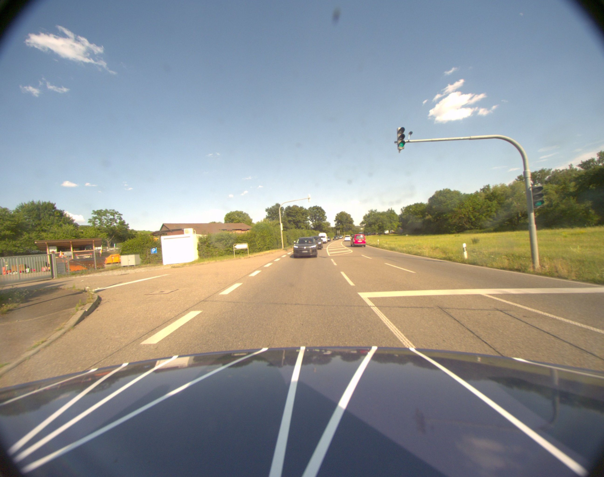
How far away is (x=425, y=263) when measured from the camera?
41.1ft

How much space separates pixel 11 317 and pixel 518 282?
14325mm

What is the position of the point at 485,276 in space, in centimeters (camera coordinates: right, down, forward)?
(701, 137, 816)

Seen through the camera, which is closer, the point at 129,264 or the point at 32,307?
the point at 32,307

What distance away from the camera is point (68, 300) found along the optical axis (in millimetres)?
6871

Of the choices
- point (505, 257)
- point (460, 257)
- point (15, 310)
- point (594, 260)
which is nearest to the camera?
point (15, 310)

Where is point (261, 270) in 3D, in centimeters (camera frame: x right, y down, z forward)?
(-224, 159, 1129)

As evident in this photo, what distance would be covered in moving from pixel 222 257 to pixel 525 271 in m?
21.6

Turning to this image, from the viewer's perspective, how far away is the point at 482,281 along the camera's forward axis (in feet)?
24.3

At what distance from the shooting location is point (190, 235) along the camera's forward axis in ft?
70.0

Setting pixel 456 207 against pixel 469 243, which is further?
pixel 456 207

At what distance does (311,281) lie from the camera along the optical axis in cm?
820

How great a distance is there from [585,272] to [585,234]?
12.6m

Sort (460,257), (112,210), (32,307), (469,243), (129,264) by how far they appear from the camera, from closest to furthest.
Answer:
1. (32,307)
2. (460,257)
3. (469,243)
4. (129,264)
5. (112,210)

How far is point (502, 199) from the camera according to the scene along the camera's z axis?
72827 millimetres

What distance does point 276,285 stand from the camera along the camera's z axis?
7693mm

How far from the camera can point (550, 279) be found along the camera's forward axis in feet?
24.0

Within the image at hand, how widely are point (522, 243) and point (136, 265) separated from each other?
31600mm

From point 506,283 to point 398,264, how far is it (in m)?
5.26

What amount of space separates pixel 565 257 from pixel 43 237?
67522mm

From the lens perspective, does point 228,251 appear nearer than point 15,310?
No

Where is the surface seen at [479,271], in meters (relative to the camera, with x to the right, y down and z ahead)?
(7.79, 1.34, 9.35)

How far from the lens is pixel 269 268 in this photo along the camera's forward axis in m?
12.2
